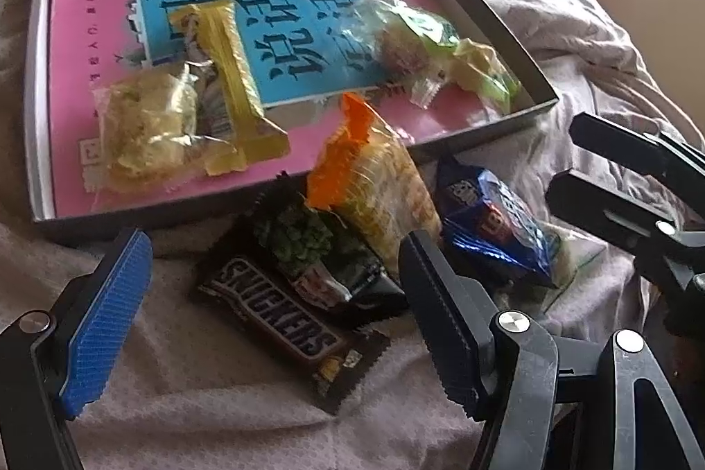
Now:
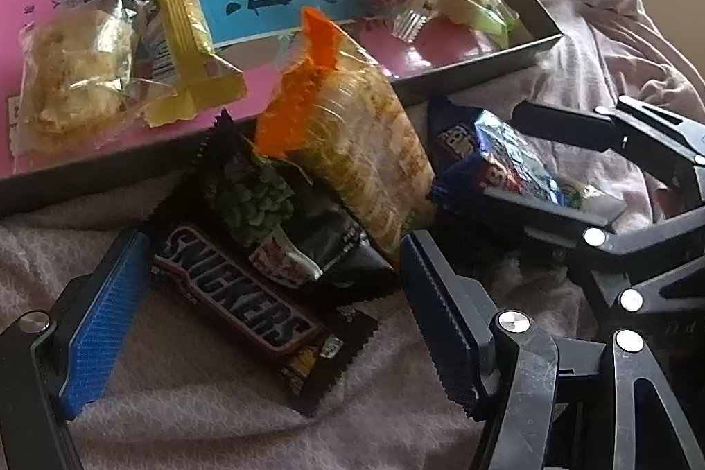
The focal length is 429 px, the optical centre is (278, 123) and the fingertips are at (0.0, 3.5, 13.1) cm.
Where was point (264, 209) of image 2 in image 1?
[308, 246]
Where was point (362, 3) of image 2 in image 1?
[385, 71]
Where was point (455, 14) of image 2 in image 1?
[465, 82]
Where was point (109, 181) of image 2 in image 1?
[177, 219]
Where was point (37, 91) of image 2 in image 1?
[115, 142]
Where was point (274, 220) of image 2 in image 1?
[315, 255]
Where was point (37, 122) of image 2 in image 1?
[116, 167]
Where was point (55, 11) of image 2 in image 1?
[119, 66]
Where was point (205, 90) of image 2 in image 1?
[256, 147]
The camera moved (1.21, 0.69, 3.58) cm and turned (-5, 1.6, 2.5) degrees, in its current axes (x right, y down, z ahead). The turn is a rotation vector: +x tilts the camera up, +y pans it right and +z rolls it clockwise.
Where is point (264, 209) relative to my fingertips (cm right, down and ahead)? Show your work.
In image 1: (308, 246)
Lens distortion: small
Without the rotation = (308, 246) rotated by (5, -1.6, -2.5) degrees = (300, 205)
Disparity in x = 300 - 264 = 36 px
Pixels from centre = 300 - 278 = 22 px
Depth = (focal length * move right - pixels from centre * move ahead) / disparity = (429 * 1.21 - 22 * 3.58) / 36 = (519.09 - 78.76) / 36 = 440.33 / 36 = 12.2 cm
Right of the camera = (x - centre x) * depth / focal length = (264 - 278) * 12.2 / 429 = -0.4 cm
Down from the camera = (y - centre y) * depth / focal length = (209 - 123) * 12.2 / 429 = 2.4 cm
Offset = (right, down, depth) - fingertips = (-0.4, 2.4, 12.2) - (0.0, 3.5, 13.1) = (-0.4, -1.1, -0.9) cm
Between the fingers? maybe
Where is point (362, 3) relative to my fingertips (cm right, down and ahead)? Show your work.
In image 1: (385, 71)
Lens distortion: too large to triangulate
Estimated depth: about 22.3 cm
Right of the camera: about 4.6 cm
Down from the camera: about -6.5 cm
Offset = (right, down, depth) - fingertips = (4.6, -6.5, 22.3) - (0.0, 3.5, 13.1) = (4.6, -10.0, 9.2) cm
Between the fingers? no
